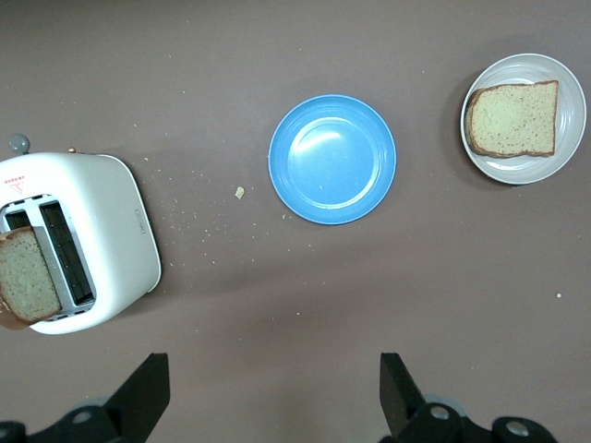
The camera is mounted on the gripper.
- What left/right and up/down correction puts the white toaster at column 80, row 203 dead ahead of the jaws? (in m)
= left: 0.248, then up: 0.065
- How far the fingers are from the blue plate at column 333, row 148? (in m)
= 0.447
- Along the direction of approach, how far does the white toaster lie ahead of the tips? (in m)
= 0.262
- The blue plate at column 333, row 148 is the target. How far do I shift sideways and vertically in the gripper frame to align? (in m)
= right: 0.065, then up: 0.148
